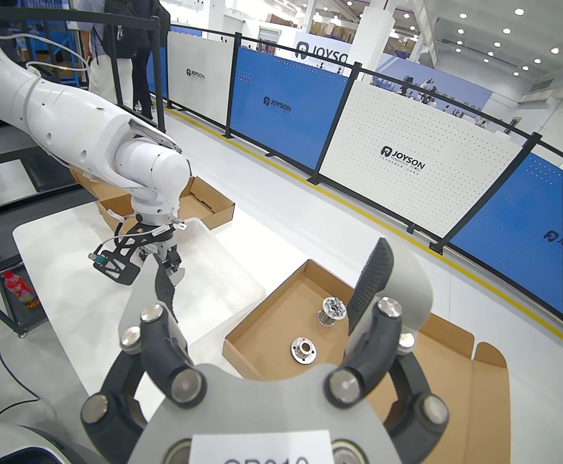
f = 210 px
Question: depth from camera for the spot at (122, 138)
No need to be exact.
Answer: 12 inches

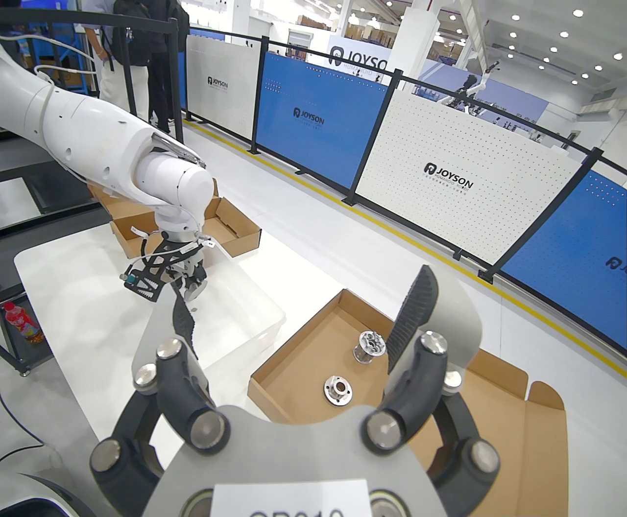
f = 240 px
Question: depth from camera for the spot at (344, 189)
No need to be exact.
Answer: 89 inches

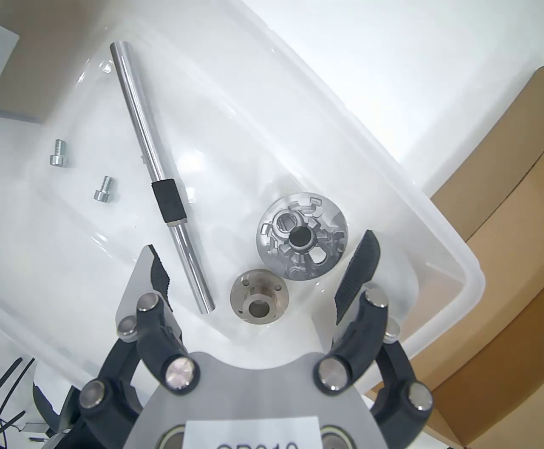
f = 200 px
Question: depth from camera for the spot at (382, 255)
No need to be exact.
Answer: 3 inches

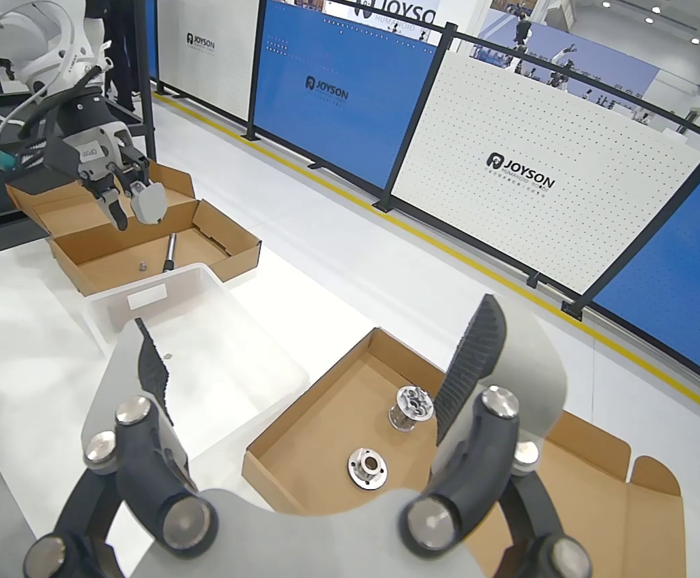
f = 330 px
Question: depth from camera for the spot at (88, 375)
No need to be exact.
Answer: 17 inches

